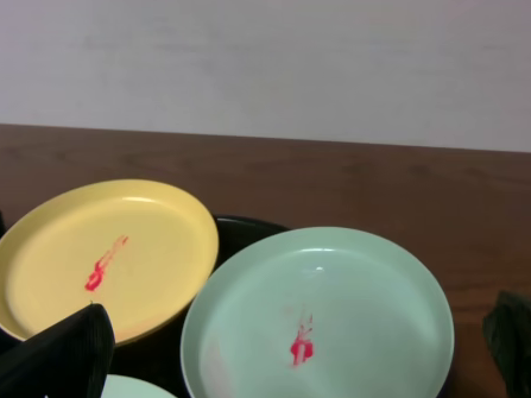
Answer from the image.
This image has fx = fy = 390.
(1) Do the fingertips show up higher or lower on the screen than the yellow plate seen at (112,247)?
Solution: In the camera image, the fingertips appear lower than the yellow plate seen at (112,247).
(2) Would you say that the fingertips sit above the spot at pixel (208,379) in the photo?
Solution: Yes.
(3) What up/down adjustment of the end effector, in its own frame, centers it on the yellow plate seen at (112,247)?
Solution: It's 12.4 cm down in the gripper's frame.
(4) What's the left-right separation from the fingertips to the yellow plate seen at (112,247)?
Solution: 16.4 cm left or so.
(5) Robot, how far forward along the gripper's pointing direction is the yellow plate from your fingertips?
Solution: Still 22.4 cm.
